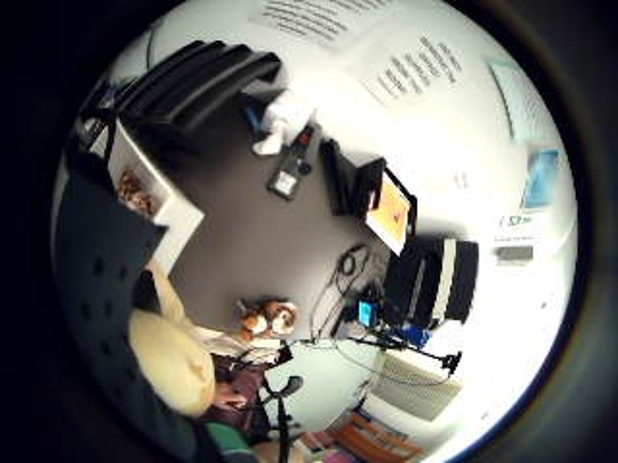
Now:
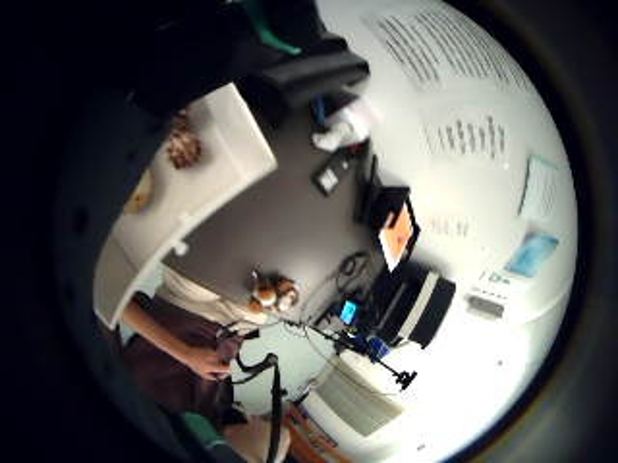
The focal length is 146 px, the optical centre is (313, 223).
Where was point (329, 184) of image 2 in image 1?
[286, 187]
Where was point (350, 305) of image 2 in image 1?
[364, 305]
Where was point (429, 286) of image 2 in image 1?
[449, 254]
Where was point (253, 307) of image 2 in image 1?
[244, 337]
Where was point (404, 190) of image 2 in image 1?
[378, 162]
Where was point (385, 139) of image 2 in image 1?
[332, 117]
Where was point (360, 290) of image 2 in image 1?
[370, 286]
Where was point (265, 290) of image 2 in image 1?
[248, 318]
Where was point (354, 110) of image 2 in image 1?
[281, 103]
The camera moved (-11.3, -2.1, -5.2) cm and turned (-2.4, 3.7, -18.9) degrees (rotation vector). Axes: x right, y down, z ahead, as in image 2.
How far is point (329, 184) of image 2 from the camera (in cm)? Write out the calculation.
Match in image 1: (286, 187)
Lens distortion: small
Without the rotation = (286, 187) rotated by (2.4, -3.7, 18.9) degrees = (290, 172)
Disparity in x = 290 - 329 = -39 px
Pixels from centre = 290 - 313 = -23 px
Depth = (focal length × move right - pixels from centre × move ahead) / disparity = (146 × (-11.3) - (-23) × (-5.2)) / (-39) = (-1649.8 - 119.6) / (-39) = -1769.4 / (-39) = 45.4 cm
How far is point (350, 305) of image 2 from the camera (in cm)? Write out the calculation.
Match in image 1: (364, 305)
Lens distortion: too large to triangulate
Depth ≈ 60.6 cm
